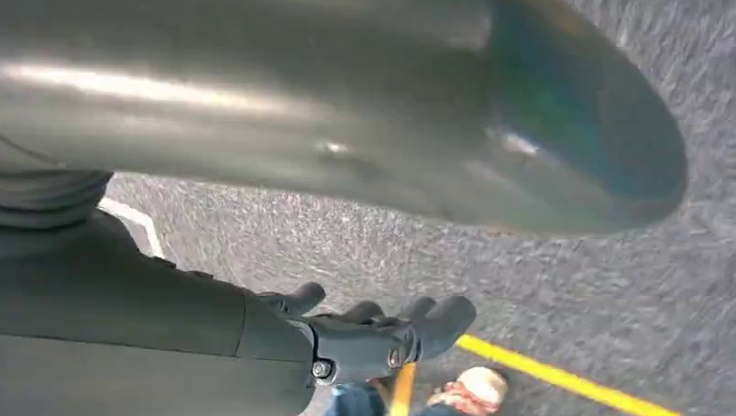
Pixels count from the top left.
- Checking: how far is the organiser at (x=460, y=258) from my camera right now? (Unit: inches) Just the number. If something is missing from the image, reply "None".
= None
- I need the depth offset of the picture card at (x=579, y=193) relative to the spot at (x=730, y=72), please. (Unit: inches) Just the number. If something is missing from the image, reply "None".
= None
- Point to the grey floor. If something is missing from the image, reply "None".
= (x=565, y=290)
